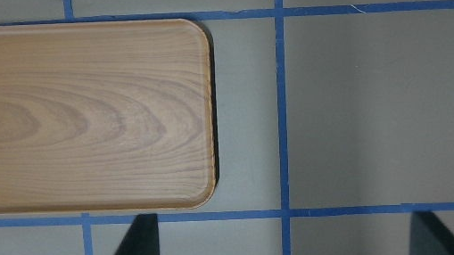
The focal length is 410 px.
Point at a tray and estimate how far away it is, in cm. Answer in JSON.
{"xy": [87, 117], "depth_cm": 49.1}
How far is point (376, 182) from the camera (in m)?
0.496
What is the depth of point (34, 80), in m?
0.487
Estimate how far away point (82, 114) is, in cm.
49.1
